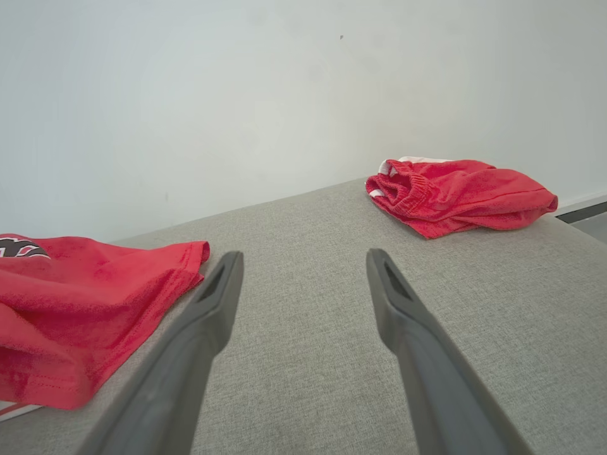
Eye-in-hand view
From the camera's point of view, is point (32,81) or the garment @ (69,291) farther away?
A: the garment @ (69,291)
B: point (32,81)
B
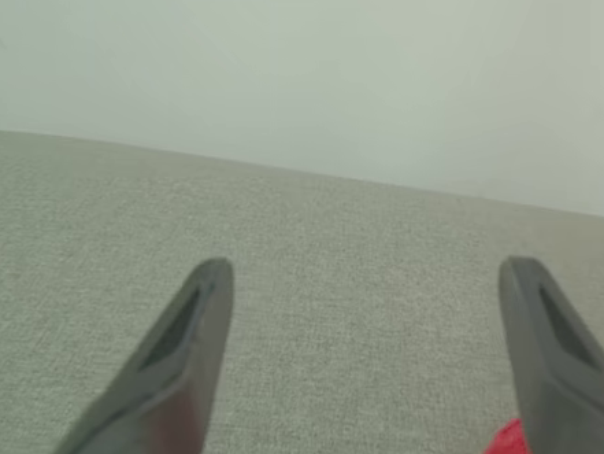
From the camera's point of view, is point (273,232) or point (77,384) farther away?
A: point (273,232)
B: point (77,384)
A
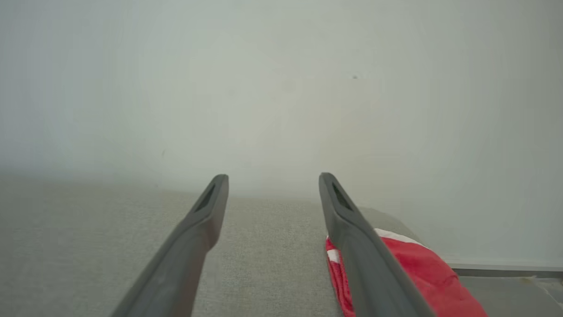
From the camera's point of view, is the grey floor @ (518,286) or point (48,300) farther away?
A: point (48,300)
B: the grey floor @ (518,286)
B
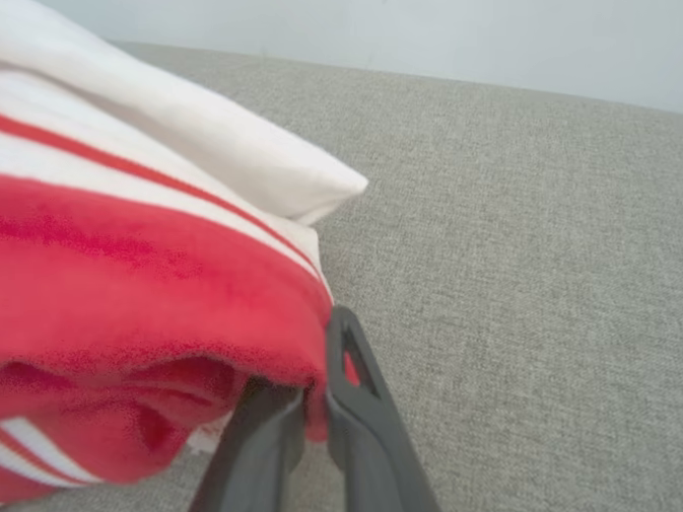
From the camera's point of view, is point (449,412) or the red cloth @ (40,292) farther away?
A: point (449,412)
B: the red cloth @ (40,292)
A
